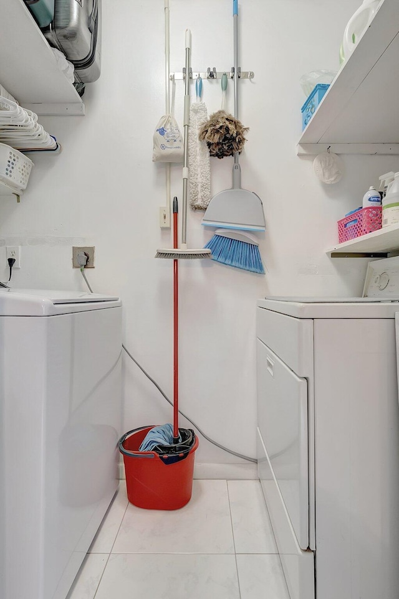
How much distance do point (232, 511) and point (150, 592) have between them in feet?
1.38

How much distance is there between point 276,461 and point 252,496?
42 centimetres

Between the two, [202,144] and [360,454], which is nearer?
[360,454]

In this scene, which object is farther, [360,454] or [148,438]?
[148,438]

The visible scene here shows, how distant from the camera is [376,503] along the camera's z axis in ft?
2.40

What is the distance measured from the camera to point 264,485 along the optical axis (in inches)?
49.7

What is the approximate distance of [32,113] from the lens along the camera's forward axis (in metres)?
1.22

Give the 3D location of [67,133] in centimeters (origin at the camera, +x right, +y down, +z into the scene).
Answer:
(-59, -74, 145)

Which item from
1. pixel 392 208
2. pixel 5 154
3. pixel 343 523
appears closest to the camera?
pixel 343 523

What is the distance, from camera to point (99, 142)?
1462 millimetres

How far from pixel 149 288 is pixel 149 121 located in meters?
0.75

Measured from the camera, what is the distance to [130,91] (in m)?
1.46

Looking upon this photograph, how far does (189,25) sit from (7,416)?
1.69m

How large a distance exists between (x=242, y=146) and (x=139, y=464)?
4.37 feet

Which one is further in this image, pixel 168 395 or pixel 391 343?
pixel 168 395

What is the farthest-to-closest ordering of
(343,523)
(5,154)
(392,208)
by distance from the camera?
(5,154) → (392,208) → (343,523)

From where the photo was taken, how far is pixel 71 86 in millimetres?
1301

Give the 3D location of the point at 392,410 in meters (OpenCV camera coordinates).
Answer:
(0.44, 0.25, 0.74)

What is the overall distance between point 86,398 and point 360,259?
1238mm

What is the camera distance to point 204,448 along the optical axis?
4.77ft

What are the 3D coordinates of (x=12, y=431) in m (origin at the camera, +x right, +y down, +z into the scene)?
(-0.40, 0.28, 0.70)

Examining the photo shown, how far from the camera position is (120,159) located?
1.46 metres

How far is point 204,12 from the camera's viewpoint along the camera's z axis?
1448 mm
